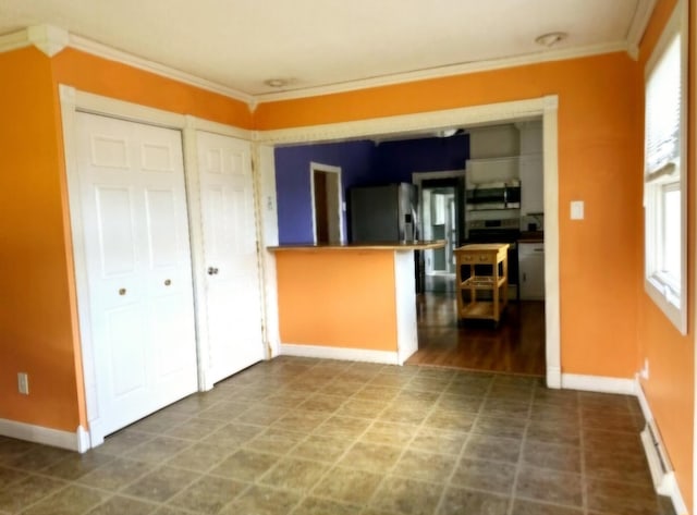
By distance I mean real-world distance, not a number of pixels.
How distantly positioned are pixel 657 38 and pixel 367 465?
2506 millimetres

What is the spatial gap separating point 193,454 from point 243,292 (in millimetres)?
1666

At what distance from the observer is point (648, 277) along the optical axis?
9.27 ft

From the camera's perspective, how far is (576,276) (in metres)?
3.40

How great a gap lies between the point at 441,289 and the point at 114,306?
562 cm

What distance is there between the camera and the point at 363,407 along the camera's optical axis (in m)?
3.30

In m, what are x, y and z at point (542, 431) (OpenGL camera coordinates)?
(1.08, -0.97, -2.83)

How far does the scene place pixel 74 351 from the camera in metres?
2.78

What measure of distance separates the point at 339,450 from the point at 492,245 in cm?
356

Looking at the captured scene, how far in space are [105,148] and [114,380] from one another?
4.51ft

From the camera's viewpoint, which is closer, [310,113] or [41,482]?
[41,482]

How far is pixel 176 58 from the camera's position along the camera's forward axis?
3217 mm

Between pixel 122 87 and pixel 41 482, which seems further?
pixel 122 87

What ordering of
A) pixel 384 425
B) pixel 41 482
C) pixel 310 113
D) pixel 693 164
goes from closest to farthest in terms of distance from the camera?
pixel 693 164, pixel 41 482, pixel 384 425, pixel 310 113

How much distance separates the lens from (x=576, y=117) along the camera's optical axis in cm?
332

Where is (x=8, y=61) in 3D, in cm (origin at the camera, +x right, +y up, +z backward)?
(-186, 107, -278)

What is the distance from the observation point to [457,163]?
7.80 meters

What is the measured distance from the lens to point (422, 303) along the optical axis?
6.86 metres

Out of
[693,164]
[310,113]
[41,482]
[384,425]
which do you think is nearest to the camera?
[693,164]

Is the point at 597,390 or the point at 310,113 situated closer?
the point at 597,390

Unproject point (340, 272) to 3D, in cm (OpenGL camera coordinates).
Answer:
(-7, -13, -439)

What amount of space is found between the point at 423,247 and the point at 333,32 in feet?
6.02

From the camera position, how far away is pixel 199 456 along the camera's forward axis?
2.70 meters
